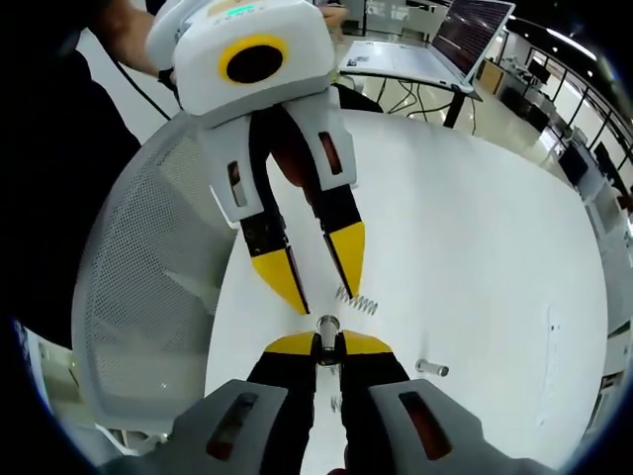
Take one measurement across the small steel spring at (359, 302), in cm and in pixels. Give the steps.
Physical size ≈ 5.2 cm
Edges: (337, 291), (375, 310)
Size in the image = √((375 − 337)² + (310 − 291)²) = 42 px
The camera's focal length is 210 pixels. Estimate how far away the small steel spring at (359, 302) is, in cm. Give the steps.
Depth = focal length × physical size / size in the image = 210 × 5.2 / 42 = 26.0 cm
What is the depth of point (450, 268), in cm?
25.7
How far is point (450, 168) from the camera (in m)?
0.34
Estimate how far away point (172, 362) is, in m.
0.21
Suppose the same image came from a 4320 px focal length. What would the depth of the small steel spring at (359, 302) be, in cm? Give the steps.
Depth = focal length × physical size / size in the image = 4320 × 5.2 / 42 = 534.9 cm
